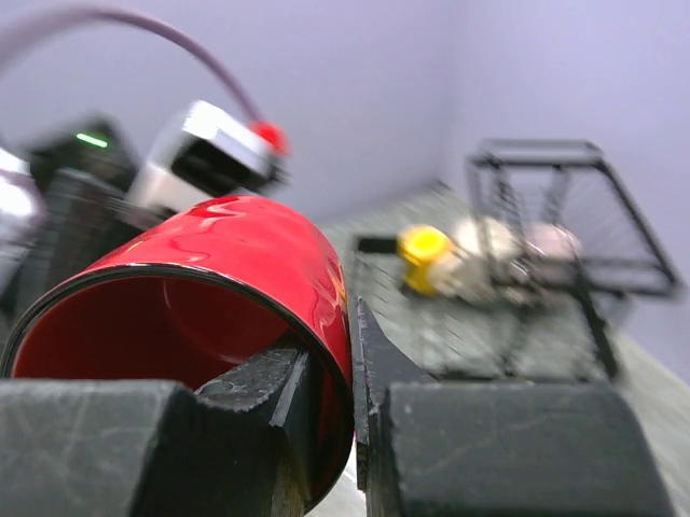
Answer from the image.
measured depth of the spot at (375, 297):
77 centimetres.
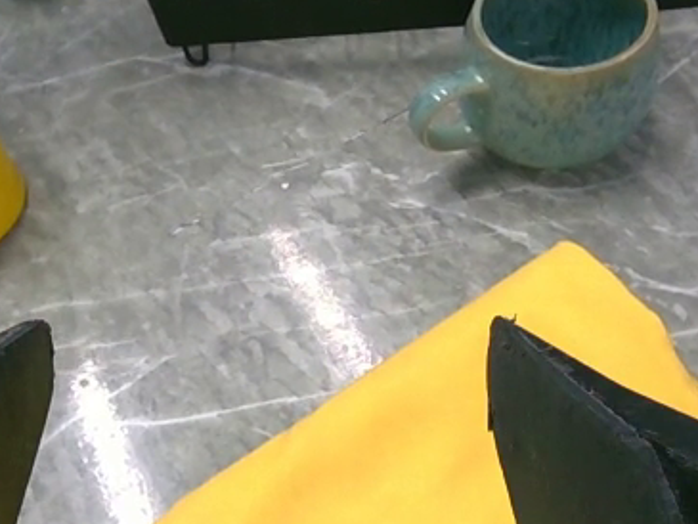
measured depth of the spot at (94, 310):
43 centimetres.
